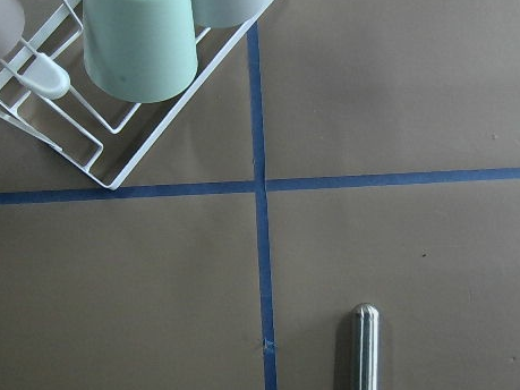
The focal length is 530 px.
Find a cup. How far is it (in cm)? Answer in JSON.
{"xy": [139, 43], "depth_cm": 31.6}
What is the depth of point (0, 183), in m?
0.434
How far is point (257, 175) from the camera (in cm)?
44.5
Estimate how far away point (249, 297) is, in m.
0.437
